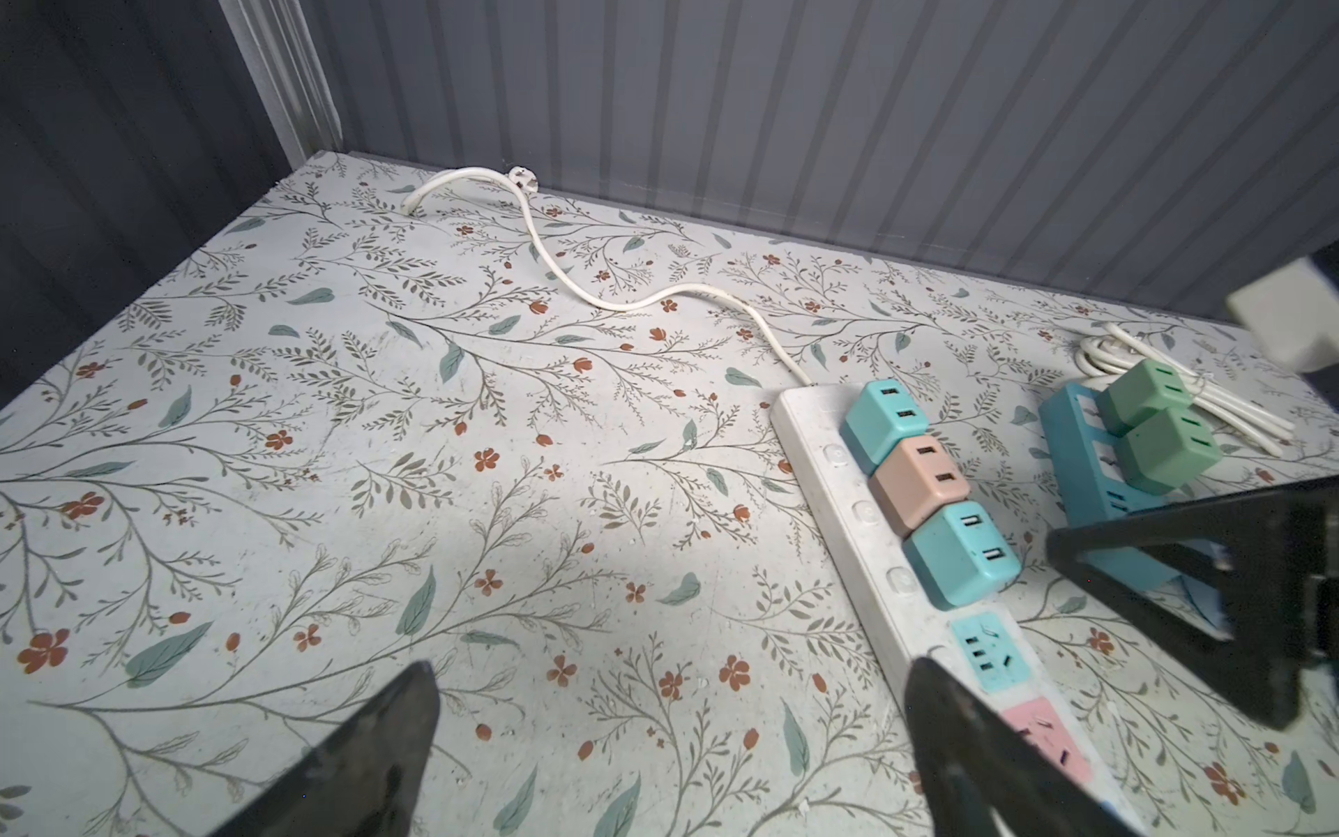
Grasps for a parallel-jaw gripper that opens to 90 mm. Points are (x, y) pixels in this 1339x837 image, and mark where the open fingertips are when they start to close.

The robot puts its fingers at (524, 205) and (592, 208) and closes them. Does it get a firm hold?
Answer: No

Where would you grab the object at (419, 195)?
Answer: [[495, 220], [531, 199]]

